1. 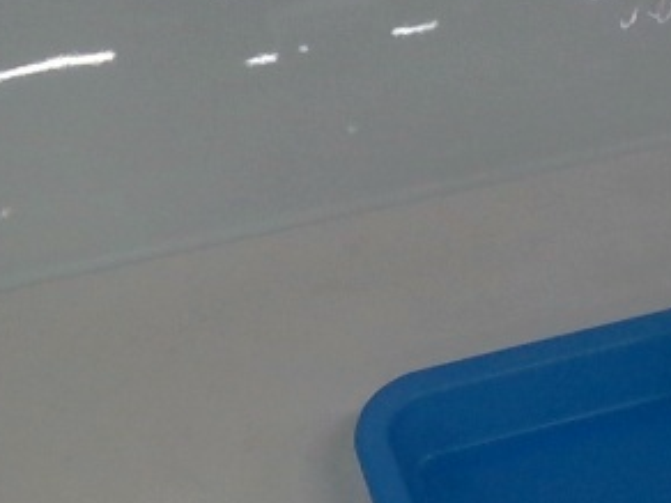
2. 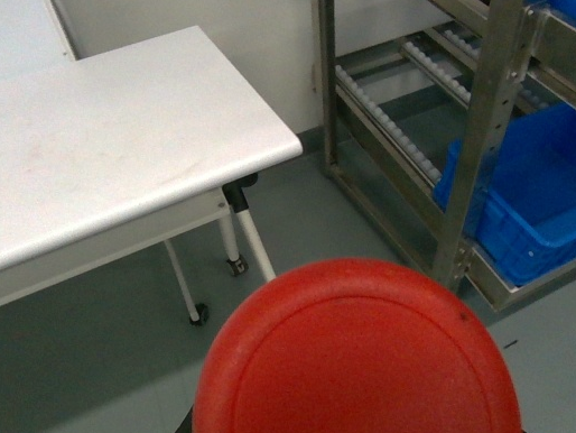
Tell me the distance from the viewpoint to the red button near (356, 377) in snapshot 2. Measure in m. The depth is 0.070 metres.
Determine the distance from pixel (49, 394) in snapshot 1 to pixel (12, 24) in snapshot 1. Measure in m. Somewhere around 0.193 metres.
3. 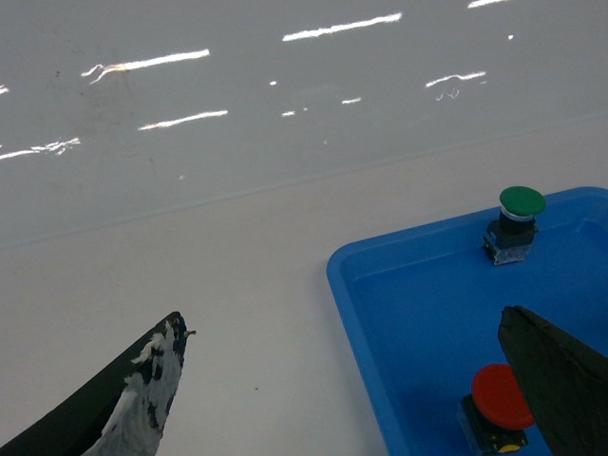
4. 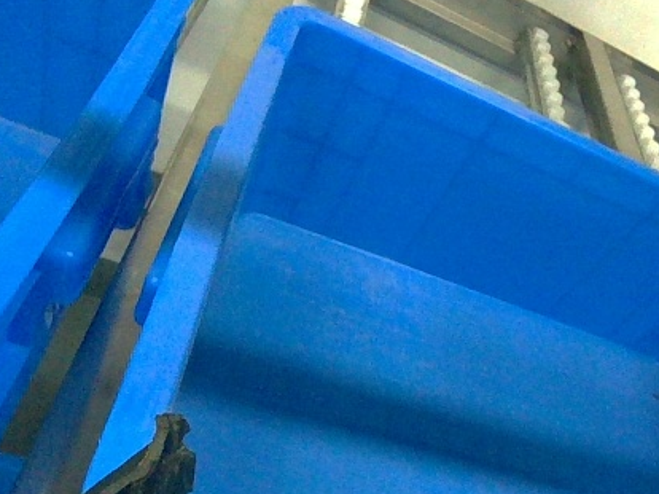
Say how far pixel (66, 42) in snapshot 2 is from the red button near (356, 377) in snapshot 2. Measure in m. ~0.989 metres
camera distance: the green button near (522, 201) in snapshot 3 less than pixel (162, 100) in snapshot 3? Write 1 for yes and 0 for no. 1
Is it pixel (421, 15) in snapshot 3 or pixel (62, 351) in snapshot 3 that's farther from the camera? That's pixel (421, 15) in snapshot 3.
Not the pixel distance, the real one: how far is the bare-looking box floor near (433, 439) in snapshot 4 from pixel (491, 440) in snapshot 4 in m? 0.046 metres or so.
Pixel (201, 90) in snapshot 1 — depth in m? About 0.515 metres from the camera.
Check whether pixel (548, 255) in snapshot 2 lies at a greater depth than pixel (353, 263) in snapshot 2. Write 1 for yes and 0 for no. 1
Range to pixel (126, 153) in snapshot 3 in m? I'd say 0.485 metres.
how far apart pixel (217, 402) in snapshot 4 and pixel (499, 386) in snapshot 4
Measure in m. Around 0.210 metres, point to point.
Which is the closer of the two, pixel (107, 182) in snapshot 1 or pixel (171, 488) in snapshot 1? Pixel (171, 488) in snapshot 1 is in front.
